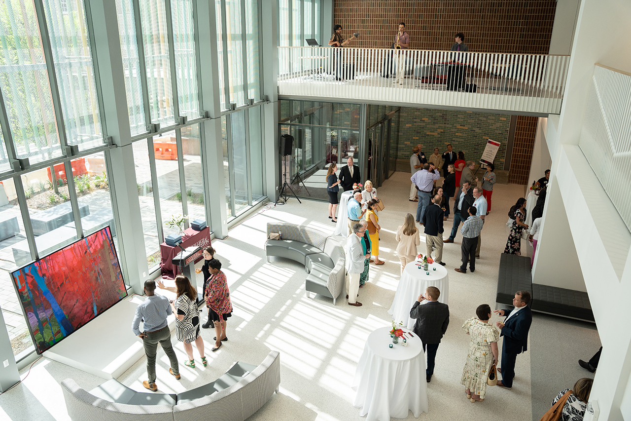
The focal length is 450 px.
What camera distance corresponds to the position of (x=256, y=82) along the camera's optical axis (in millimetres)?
12055

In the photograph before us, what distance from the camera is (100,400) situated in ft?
16.4

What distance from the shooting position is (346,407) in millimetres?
5797

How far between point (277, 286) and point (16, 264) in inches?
169

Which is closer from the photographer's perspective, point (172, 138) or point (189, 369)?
point (189, 369)

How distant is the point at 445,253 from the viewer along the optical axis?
1020 centimetres

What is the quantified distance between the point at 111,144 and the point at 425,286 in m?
5.64

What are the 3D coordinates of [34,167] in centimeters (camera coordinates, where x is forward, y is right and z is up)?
(642, -401, 62)

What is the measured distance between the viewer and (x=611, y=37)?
23.9ft

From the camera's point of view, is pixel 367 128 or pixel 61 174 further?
pixel 367 128

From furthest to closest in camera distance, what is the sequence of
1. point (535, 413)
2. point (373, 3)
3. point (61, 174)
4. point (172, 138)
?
1. point (373, 3)
2. point (172, 138)
3. point (61, 174)
4. point (535, 413)

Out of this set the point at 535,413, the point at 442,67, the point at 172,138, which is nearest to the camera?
the point at 535,413

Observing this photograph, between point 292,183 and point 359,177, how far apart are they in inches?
90.4

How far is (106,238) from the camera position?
768 centimetres

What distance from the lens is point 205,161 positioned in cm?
1034

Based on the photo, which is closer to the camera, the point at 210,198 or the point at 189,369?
the point at 189,369

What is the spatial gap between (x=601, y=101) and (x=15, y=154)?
823 cm

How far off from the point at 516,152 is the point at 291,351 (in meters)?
11.5

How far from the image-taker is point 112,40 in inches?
279

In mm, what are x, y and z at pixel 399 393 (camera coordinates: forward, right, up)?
(5473, 1022, -2224)

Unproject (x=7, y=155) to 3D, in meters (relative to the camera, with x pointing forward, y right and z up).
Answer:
(6.18, -4.23, 0.76)

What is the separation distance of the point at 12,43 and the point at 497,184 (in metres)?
13.9

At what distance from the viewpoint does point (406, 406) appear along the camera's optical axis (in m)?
5.55
